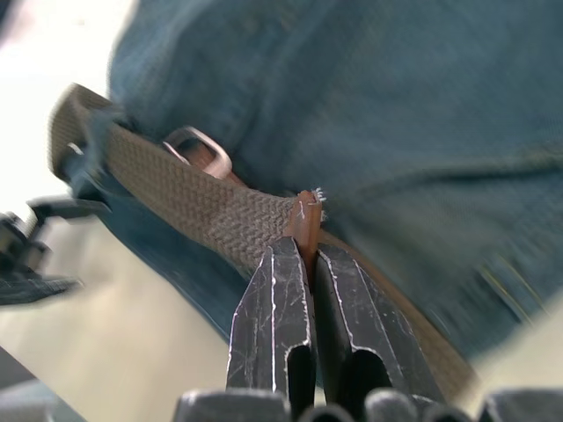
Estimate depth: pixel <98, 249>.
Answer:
About 28.4 centimetres from the camera.
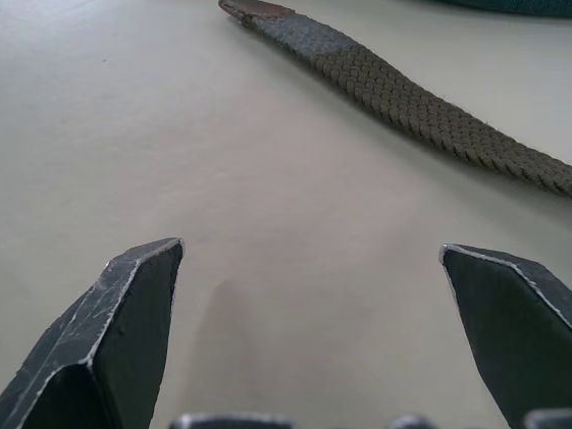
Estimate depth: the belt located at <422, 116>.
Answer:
About 16.3 centimetres from the camera.
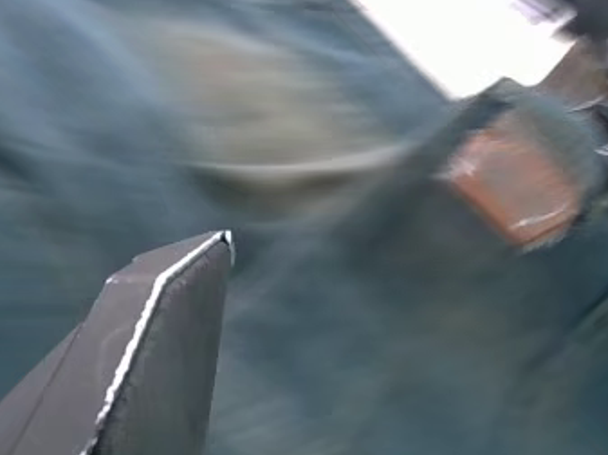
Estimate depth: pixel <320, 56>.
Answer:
About 39.1 centimetres from the camera.
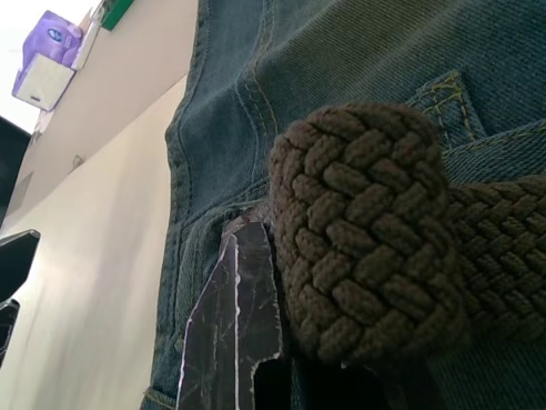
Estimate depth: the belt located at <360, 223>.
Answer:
About 6.2 centimetres from the camera.
